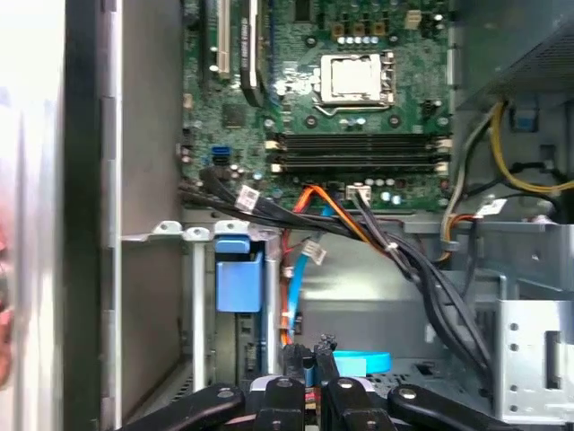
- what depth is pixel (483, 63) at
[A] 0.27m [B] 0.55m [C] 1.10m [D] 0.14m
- A
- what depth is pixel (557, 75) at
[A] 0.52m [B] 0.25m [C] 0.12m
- B
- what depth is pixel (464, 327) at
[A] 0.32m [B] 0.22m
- B
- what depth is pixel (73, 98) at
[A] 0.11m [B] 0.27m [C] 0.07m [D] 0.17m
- D
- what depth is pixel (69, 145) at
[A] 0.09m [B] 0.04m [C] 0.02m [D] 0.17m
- D
